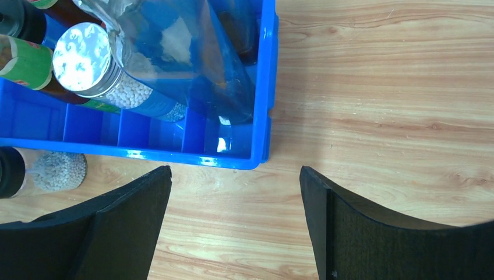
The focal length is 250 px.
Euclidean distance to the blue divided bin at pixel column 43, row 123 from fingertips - 35.6 cm
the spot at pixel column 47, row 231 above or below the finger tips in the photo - below
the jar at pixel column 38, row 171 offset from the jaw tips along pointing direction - 8.5 cm
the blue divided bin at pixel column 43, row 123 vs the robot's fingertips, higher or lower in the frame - higher
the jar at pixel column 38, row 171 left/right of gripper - left
